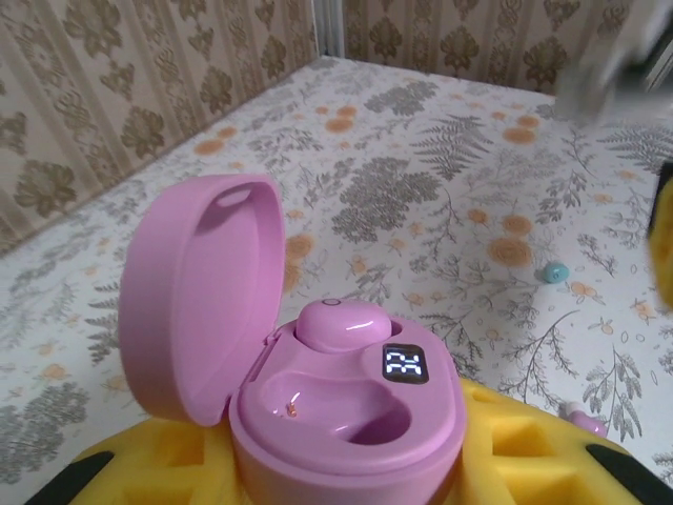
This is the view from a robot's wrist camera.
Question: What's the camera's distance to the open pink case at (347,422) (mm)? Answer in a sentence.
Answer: The camera sees the open pink case at (347,422) at a depth of 70 millimeters.

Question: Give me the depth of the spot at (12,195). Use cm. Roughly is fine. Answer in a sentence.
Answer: In camera coordinates, the spot at (12,195) has a depth of 45 centimeters.

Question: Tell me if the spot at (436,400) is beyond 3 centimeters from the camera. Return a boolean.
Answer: true

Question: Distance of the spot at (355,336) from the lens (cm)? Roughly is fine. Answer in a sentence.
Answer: From the viewpoint of this photo, the spot at (355,336) is 9 centimeters away.

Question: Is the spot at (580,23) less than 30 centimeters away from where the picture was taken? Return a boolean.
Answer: false

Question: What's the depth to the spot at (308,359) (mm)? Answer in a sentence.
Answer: Along the camera's viewing axis, the spot at (308,359) is 81 millimeters out.

